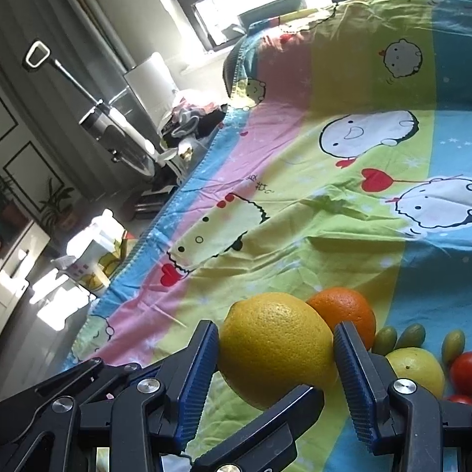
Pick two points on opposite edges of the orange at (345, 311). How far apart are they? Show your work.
Actual size ≈ 5.3 cm
Edges: (324, 290), (374, 339)
Apparent size = √((374 - 324)² + (339 - 290)²) = 70 px
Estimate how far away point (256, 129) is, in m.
0.55
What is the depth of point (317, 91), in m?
0.53
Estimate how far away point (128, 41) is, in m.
1.02
